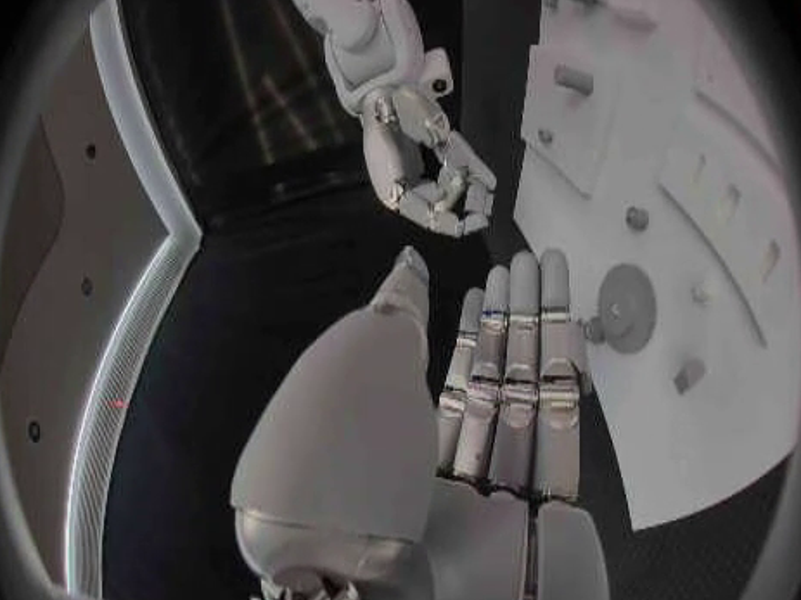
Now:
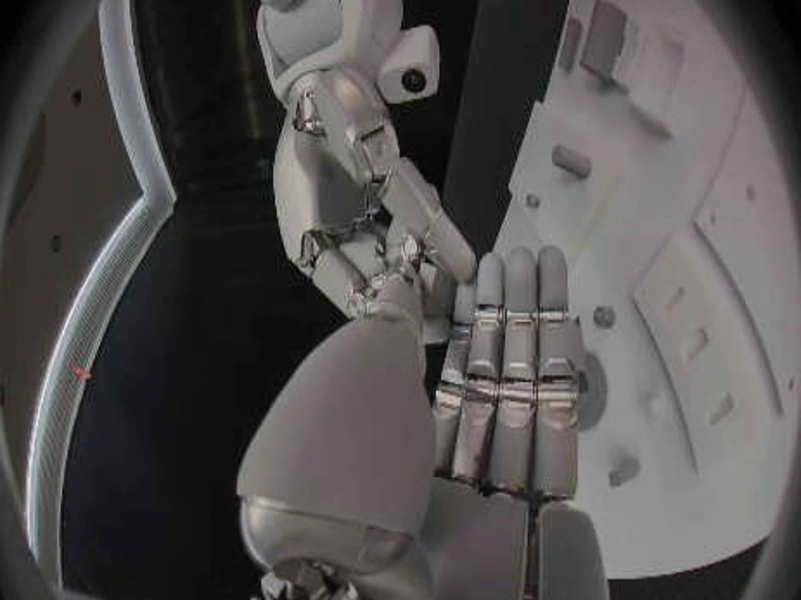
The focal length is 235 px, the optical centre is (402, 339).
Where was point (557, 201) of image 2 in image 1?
[569, 128]
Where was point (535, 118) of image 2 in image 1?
[534, 59]
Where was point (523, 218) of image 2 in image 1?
[540, 157]
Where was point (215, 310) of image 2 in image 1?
[251, 329]
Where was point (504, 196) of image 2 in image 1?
[518, 148]
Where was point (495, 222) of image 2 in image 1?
[514, 176]
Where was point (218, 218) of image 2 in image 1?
[245, 245]
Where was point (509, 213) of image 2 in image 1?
[525, 161]
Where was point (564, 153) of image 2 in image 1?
[566, 72]
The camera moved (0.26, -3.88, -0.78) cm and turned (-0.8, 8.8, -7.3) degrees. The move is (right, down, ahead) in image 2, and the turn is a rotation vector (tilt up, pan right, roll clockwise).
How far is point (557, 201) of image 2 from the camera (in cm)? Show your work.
Same point in image 1: (569, 128)
Lens distortion: too large to triangulate
Estimated depth ~ 18.9 cm
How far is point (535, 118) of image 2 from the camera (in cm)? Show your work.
Same point in image 1: (534, 59)
Lens distortion: too large to triangulate
Estimated depth ~ 20.1 cm
